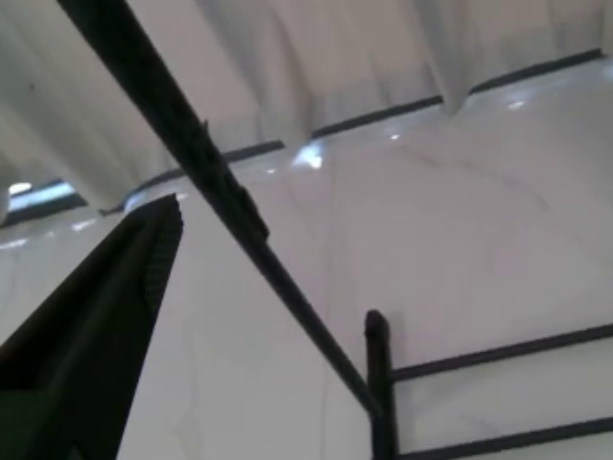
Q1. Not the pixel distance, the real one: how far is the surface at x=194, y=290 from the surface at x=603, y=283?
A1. 82 centimeters

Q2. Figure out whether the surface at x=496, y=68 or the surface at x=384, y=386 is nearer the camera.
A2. The surface at x=384, y=386

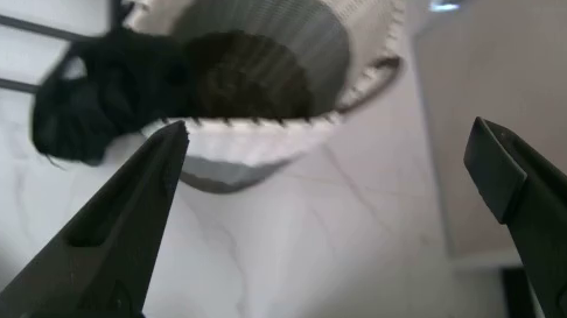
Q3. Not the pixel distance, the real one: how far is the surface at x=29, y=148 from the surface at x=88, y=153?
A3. 41 centimeters

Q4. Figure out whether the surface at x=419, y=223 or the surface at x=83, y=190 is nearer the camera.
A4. The surface at x=83, y=190

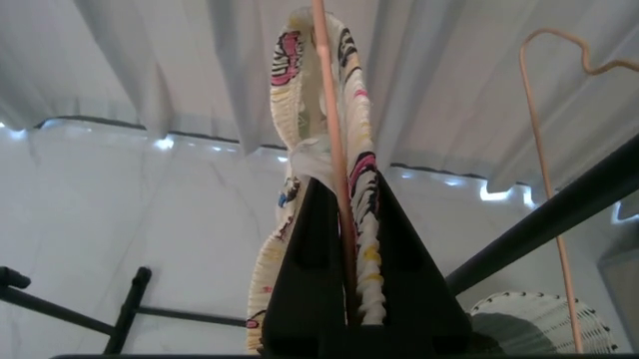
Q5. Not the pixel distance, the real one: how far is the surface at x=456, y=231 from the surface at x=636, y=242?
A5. 72 centimeters

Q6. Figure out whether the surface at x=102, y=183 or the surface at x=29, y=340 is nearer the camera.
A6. The surface at x=29, y=340

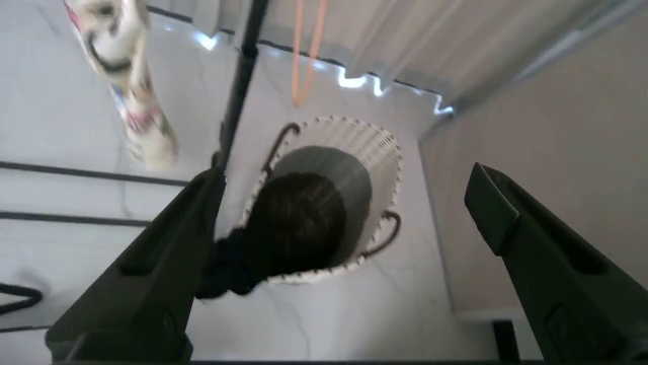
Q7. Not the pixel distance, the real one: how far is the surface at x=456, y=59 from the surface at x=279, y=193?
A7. 105 centimeters

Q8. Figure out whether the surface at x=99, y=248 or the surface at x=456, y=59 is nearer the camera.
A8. The surface at x=99, y=248

